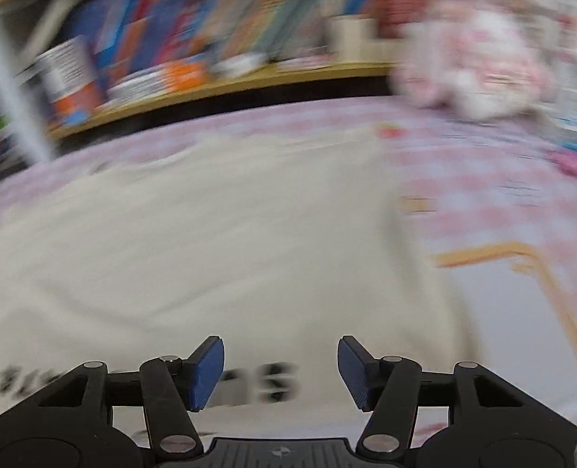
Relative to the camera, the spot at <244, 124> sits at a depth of 44.8 cm.
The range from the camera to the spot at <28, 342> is 23.6 cm.
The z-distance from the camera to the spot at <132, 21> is 43.8 cm.
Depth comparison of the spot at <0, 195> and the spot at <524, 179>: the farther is the spot at <0, 195>.
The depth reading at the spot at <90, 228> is 33.5 cm.
